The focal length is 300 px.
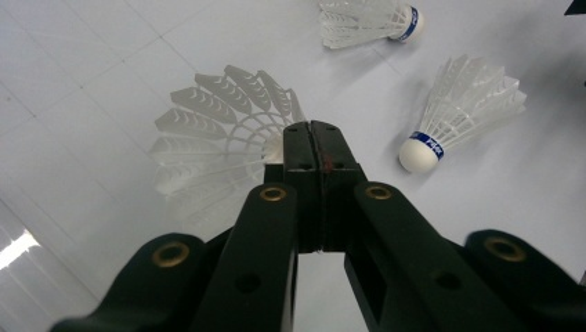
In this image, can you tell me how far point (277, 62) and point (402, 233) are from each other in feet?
1.032

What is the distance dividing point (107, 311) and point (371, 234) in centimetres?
5.4

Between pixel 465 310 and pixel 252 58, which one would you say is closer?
pixel 465 310

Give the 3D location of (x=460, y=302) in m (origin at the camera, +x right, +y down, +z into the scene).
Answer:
(0.028, 0.023, 0.050)

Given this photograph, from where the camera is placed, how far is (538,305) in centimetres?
5.1

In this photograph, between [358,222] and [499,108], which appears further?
[499,108]

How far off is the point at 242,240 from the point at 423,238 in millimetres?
39

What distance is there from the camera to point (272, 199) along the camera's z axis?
0.080m

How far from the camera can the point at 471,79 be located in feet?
1.041

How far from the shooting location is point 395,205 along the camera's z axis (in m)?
0.076

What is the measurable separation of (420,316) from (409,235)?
18mm

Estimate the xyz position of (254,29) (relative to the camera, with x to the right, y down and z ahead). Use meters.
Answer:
(-0.045, -0.162, 0.355)

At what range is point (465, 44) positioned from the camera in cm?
44.5

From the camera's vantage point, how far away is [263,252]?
62 mm

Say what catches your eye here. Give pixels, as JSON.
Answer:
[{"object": "shuttlecock", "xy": [221, 148]}]

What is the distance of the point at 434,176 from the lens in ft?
1.267

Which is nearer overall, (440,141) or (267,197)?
(267,197)

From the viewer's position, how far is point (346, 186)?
0.092 metres
